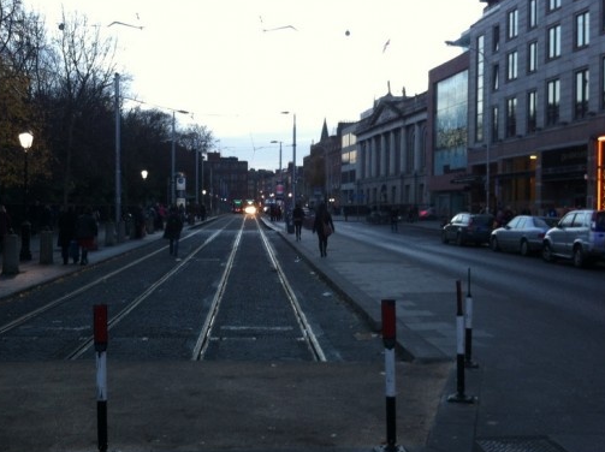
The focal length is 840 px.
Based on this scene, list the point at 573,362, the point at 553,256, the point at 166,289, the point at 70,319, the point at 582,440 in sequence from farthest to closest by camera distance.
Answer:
the point at 553,256 → the point at 166,289 → the point at 70,319 → the point at 573,362 → the point at 582,440

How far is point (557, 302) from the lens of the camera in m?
15.5

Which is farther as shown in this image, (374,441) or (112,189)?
(112,189)

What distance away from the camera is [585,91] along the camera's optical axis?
42.7 meters

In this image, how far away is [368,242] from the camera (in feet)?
128

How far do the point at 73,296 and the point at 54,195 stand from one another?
32.7 metres

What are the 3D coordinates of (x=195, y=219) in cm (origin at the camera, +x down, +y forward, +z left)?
(-62, 7942, 1013)

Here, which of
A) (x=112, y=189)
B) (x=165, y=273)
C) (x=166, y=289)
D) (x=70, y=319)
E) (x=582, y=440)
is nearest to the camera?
(x=582, y=440)

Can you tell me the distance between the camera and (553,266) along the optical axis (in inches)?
997

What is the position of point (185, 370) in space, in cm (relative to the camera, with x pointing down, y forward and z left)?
(152, 884, 123)

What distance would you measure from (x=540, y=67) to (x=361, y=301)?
1460 inches

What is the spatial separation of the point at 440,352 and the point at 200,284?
33.7 ft

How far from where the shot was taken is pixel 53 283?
64.3 feet

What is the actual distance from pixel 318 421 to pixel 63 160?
1431 inches

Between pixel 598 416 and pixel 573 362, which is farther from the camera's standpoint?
pixel 573 362

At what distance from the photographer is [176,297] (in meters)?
16.4

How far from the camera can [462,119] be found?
69.9m

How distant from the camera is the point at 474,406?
283 inches

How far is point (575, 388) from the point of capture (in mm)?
8038

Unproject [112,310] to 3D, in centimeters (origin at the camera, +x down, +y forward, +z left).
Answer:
(145, 1433, 325)

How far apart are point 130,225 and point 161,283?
26303 mm

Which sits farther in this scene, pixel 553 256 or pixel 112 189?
pixel 112 189

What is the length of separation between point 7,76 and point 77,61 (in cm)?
1215
